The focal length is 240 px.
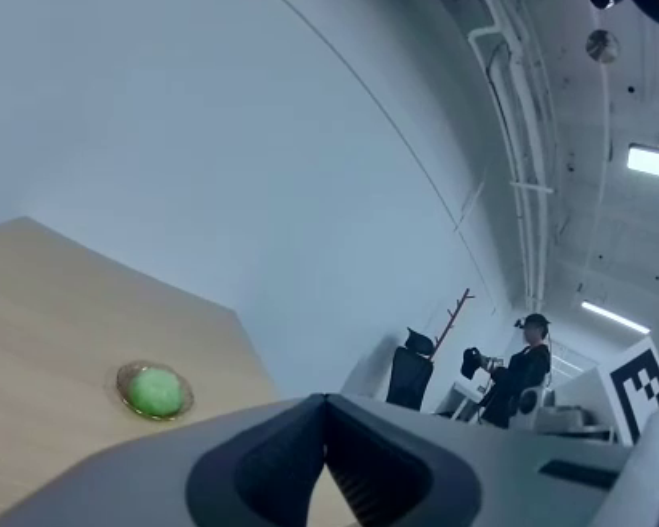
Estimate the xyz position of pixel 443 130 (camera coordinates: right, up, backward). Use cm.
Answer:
(85.2, 99.9, -160.5)

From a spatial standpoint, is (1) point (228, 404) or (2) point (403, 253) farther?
(2) point (403, 253)

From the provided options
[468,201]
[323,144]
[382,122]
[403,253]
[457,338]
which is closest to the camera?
[323,144]

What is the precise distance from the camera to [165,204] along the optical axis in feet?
2.733

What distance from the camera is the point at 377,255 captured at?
1564mm

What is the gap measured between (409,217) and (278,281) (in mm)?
1010

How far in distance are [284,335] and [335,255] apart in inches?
21.55

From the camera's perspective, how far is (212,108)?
821mm

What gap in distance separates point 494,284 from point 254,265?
329.1cm

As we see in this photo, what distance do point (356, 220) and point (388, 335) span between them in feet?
3.449

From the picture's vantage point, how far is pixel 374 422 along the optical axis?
7.7 centimetres

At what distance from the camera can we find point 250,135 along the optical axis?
941mm

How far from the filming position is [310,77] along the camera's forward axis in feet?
3.262

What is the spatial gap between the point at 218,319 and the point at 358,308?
0.950 m

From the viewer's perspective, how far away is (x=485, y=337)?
3542 millimetres

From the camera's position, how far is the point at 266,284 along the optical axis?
3.881 ft

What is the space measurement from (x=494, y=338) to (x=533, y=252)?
2286 millimetres

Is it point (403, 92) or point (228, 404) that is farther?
point (403, 92)

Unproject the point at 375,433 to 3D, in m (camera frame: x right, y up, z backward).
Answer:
(0.016, -0.057, -0.070)

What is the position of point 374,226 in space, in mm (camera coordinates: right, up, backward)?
(277, 229, -1476)

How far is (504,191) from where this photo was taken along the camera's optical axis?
2444 millimetres

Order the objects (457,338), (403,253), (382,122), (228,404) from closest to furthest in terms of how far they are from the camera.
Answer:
(228,404)
(382,122)
(403,253)
(457,338)

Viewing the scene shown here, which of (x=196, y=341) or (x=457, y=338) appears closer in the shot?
(x=196, y=341)
